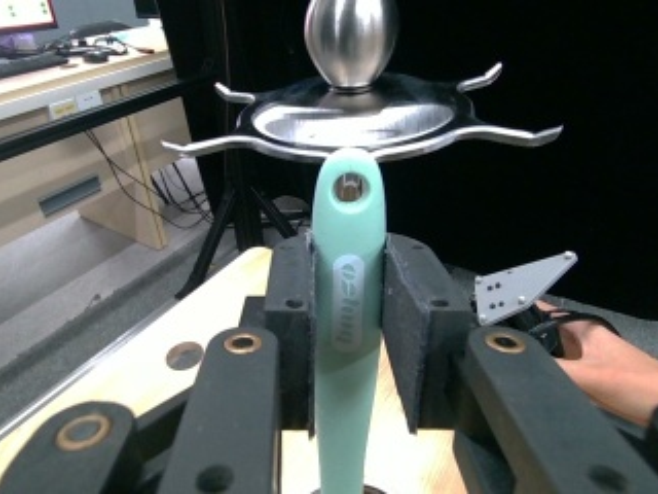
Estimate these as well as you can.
What distance is the handle near [346, 299] from the camera at?
Answer: 11 centimetres, roughly.
Need to know the nearer one: pixel [529, 169] or pixel [387, 299].
Answer: Pretty sure it's pixel [387, 299].
Any idea how far pixel [46, 91] is from the metal utensil stand near [360, 116]?
Answer: That's roughly 144 centimetres.
